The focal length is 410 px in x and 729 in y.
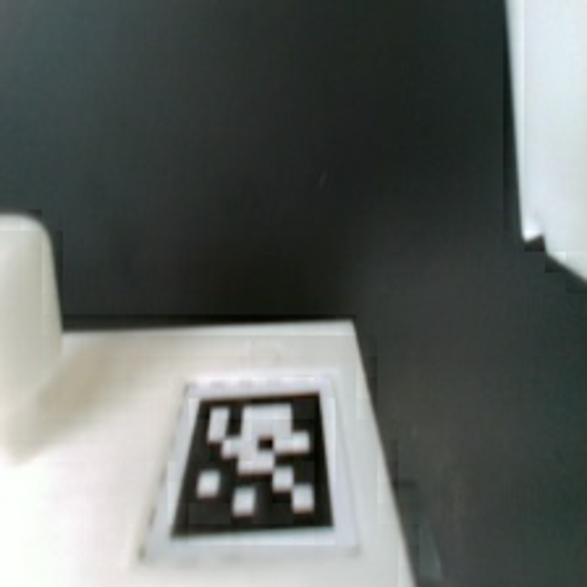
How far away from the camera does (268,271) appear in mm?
103

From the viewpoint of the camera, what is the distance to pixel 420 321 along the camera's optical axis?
107mm

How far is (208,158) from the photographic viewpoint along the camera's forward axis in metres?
0.10

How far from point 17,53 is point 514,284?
0.402 ft

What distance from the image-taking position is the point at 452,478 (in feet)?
0.38

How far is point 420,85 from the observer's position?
0.320 feet

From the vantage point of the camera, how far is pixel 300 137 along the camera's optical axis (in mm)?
98

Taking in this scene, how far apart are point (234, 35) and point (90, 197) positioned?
0.04 m

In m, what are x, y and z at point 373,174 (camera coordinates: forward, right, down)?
(0.100, 0.018, -0.016)

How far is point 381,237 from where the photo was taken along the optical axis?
0.10 metres

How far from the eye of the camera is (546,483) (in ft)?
0.38

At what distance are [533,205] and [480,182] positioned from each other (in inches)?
0.51

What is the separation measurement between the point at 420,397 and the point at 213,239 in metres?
0.06

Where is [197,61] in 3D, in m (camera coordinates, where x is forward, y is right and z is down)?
(0.094, -0.023, -0.029)

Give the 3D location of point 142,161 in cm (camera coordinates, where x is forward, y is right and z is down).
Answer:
(9.7, -3.6, -1.7)

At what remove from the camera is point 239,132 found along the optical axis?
3.83 inches

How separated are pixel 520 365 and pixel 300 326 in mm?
60
